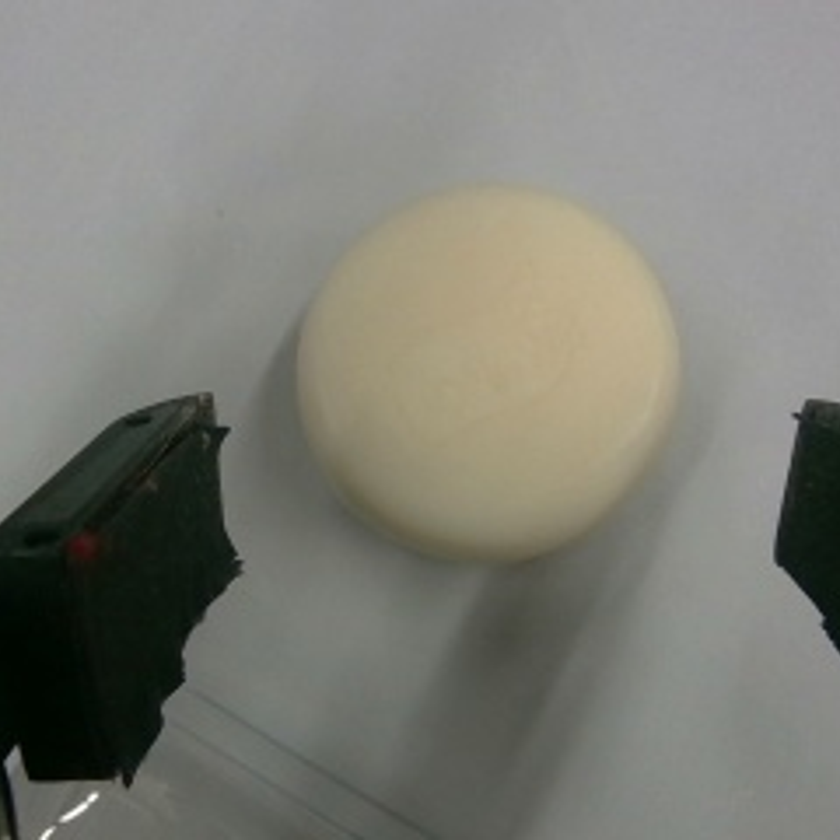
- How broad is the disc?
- 6.3 cm
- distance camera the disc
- 12.3 cm
